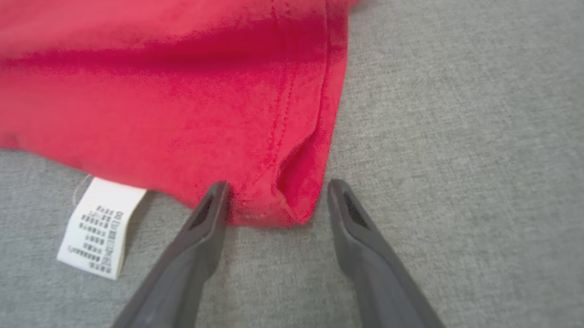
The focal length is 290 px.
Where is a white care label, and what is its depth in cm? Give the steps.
Location: (91, 251)
Edge pixels: (86, 271), (115, 183)
Apparent span = sqrt((115 - 86)^2 + (271 - 183)^2) = 93 px
Actual span: about 3.4 cm
Distance from the camera = focal length * actual span / apparent span = 290 * 3.4 / 93 = 10.6 cm
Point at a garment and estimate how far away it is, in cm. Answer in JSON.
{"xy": [137, 58], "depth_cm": 13.7}
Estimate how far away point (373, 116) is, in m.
0.12
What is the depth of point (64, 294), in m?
0.10
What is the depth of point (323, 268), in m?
0.09
